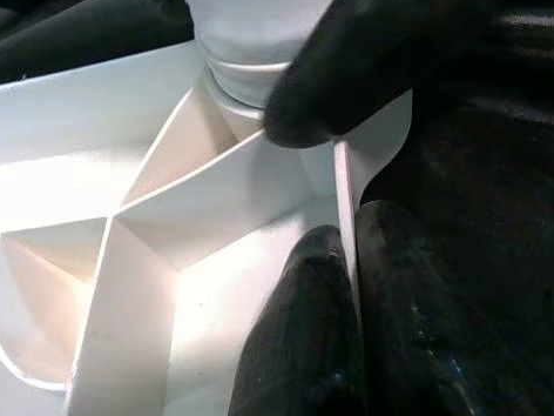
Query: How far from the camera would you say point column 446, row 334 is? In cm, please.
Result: Point column 446, row 334 sits about 5.8 cm away.
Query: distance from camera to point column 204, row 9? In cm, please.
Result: Its depth is about 10.4 cm.
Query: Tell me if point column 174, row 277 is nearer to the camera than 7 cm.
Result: No
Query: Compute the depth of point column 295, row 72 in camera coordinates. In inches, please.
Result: It's about 3.4 in away.
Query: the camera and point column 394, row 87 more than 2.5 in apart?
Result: Yes
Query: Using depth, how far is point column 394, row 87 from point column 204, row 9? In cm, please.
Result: Looks like 4.7 cm.
